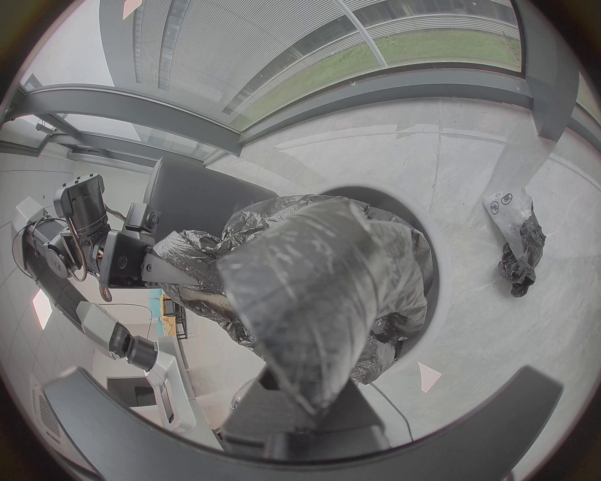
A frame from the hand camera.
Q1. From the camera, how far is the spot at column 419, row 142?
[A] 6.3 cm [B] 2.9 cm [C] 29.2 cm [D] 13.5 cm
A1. [C] 29.2 cm

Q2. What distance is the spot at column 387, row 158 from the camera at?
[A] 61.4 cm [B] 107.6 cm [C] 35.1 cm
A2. [C] 35.1 cm

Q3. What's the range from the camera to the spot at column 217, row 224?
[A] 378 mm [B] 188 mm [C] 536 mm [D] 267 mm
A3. [A] 378 mm

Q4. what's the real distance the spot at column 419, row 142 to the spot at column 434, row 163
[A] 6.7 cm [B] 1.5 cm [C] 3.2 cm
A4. [A] 6.7 cm

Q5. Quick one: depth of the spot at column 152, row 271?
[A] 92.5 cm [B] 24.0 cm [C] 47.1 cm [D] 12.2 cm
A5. [D] 12.2 cm

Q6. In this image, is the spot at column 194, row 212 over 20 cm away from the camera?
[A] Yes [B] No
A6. [A] Yes

